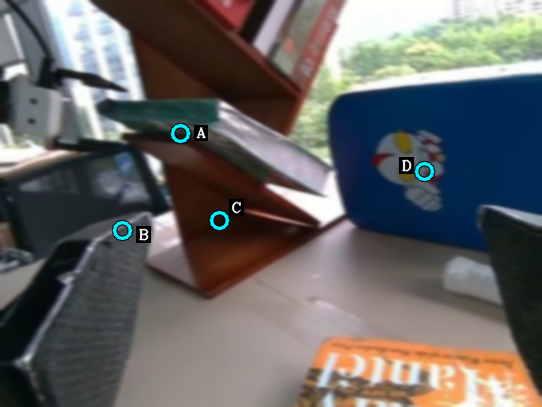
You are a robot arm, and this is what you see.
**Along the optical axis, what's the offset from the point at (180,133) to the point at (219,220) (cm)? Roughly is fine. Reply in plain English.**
The point at (219,220) is farther from the camera than the point at (180,133) by 20 cm.

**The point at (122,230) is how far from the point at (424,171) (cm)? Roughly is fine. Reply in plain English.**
The segment joining the point at (424,171) and the point at (122,230) has a length of 38 cm.

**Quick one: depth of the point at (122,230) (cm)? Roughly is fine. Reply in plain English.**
Relative to the camera, the point at (122,230) sits at a depth of 9 cm.

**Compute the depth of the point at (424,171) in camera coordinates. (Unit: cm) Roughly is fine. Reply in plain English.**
Measured from the camera, the point at (424,171) is 42 cm away.

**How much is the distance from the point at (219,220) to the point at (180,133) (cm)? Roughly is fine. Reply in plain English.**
The distance from the point at (219,220) to the point at (180,133) is 21 cm.

